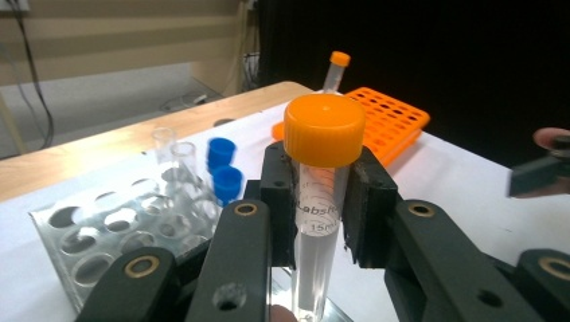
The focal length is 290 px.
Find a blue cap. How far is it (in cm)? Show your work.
Location: (221, 145)
Edges: (207, 154), (231, 157)
Span in the image = sqrt((231 - 207)**2 + (157 - 154)**2) = 24 px
Actual span ~ 1.3 cm
Distance from the camera = focal length * actual span / span in the image = 290 * 1.3 / 24 = 15.7 cm
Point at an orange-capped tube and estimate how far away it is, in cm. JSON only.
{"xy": [326, 117], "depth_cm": 8.3}
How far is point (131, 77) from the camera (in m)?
2.088
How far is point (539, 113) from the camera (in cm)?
81.7
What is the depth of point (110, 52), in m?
1.324
